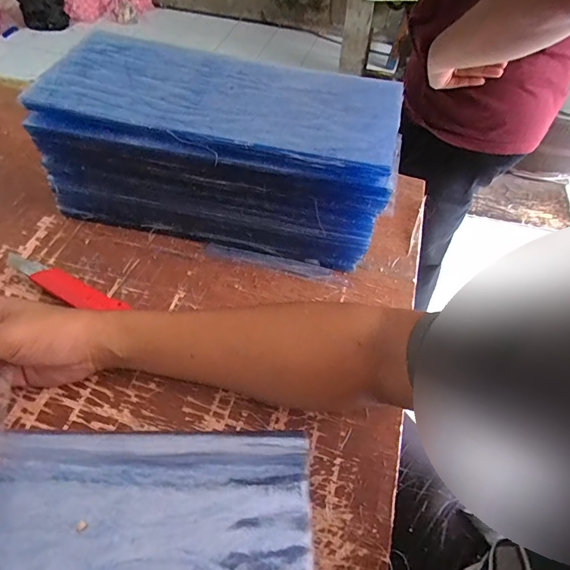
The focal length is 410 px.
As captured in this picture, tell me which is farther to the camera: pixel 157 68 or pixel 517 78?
pixel 517 78

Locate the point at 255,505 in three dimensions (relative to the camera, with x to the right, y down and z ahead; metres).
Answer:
(-0.024, 0.179, 0.335)

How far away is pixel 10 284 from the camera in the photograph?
45.7 centimetres

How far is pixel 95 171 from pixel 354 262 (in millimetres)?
309

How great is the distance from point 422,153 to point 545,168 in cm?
151.8

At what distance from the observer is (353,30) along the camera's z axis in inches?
68.34

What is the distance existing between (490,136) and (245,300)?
532 millimetres

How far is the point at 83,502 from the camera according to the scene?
0.326 m

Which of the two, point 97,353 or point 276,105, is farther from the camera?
point 276,105

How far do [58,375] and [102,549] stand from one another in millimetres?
149

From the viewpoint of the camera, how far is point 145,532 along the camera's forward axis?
0.318 metres

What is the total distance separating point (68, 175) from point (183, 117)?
0.164 meters

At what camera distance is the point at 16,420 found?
0.369 meters

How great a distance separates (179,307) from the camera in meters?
0.454

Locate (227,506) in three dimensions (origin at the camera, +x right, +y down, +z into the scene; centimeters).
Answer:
(-4.6, 17.9, 33.3)

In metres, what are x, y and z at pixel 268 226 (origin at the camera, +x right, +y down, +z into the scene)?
(-0.019, -0.066, 0.470)

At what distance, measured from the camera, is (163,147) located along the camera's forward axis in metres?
0.410

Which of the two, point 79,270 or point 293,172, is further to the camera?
point 79,270

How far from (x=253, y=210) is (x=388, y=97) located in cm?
18.8

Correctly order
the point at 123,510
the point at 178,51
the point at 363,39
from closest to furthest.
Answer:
the point at 123,510 < the point at 178,51 < the point at 363,39

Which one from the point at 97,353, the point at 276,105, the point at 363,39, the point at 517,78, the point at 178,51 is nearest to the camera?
the point at 97,353

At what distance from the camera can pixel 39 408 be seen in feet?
1.241

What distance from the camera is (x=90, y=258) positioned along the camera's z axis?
0.485m
